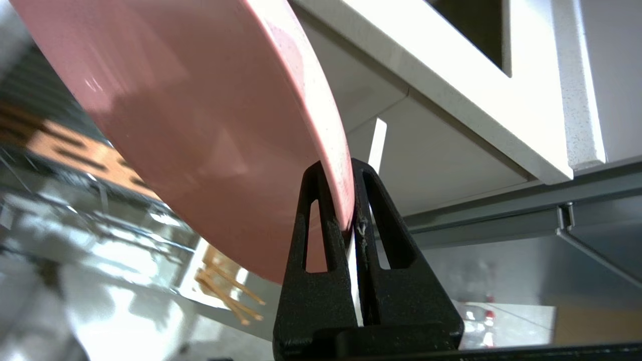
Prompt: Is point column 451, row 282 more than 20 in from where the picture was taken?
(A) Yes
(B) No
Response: A

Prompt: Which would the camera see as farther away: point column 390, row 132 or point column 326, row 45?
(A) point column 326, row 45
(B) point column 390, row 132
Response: B

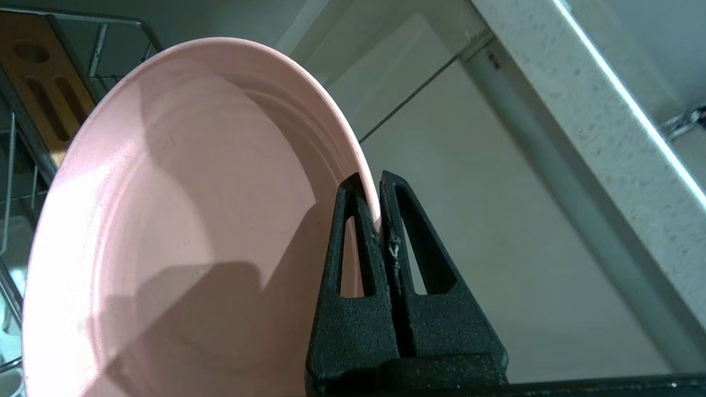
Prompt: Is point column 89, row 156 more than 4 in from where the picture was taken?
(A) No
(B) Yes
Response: B

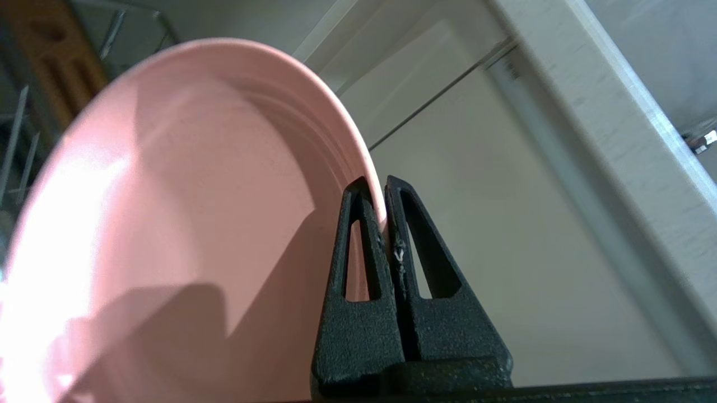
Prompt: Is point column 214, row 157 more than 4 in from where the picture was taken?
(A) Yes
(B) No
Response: A

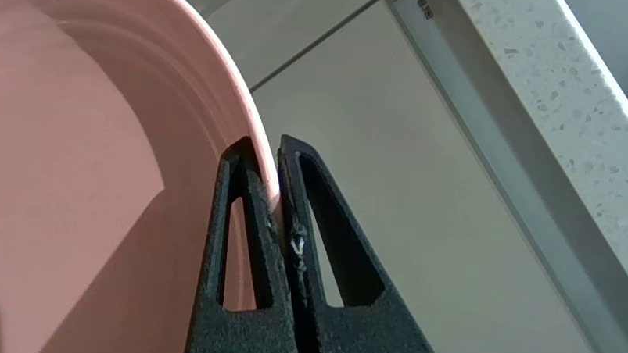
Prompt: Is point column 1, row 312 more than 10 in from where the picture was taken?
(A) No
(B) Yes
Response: A

